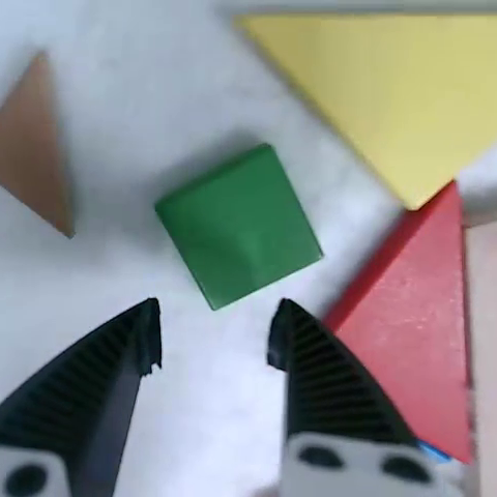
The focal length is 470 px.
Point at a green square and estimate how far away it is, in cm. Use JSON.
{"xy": [239, 227], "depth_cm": 12.8}
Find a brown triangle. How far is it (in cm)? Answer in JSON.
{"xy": [28, 145], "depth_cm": 11.9}
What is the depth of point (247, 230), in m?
0.13
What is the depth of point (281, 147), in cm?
12.9
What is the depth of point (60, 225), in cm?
12.6
